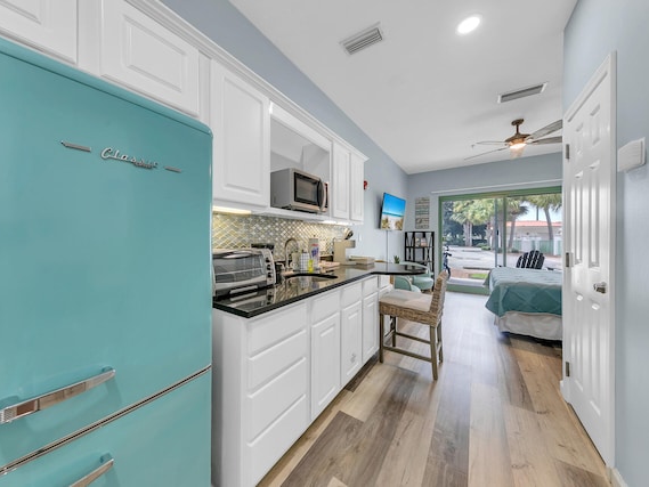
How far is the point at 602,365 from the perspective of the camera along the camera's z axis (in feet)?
4.99

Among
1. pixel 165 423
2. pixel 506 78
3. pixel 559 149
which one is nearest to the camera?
pixel 165 423

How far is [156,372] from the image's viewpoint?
2.73 ft

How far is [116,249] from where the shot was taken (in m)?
0.72

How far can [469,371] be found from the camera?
2.49 metres

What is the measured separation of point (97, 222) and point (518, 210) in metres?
6.61

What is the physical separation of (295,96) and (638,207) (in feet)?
7.80

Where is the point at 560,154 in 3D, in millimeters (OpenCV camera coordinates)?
(4152, -1576, 4891)

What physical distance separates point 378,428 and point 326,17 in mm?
2882

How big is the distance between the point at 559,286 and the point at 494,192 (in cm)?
306

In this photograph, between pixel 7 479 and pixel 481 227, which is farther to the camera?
pixel 481 227

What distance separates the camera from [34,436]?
1.86ft

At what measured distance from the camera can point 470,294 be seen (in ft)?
19.0

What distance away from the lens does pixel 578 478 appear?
4.69 feet

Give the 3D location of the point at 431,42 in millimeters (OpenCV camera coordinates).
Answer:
(862, -1643, 2188)

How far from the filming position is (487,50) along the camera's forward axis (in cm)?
233

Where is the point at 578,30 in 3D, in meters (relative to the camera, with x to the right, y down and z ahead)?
(1.71, -1.44, 1.87)

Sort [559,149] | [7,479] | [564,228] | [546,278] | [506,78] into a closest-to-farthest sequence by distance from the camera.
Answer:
[7,479], [564,228], [506,78], [546,278], [559,149]

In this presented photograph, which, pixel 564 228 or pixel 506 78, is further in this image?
pixel 506 78

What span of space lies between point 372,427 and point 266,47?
293 cm

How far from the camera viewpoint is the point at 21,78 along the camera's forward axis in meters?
0.54

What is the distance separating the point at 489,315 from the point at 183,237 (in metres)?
4.71

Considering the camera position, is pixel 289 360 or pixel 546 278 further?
pixel 546 278
